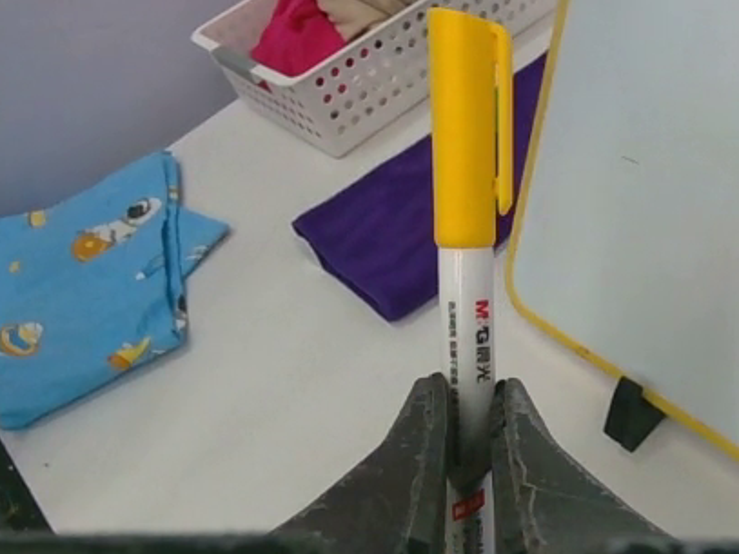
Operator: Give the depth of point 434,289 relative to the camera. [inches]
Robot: 20.0in.
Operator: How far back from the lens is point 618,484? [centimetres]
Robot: About 36.7cm.
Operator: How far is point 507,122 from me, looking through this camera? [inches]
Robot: Around 5.5in.
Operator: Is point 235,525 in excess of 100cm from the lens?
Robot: no
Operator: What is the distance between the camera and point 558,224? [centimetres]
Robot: The depth is 41.5cm.
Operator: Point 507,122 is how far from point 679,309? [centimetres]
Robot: About 24.4cm, straight-line.
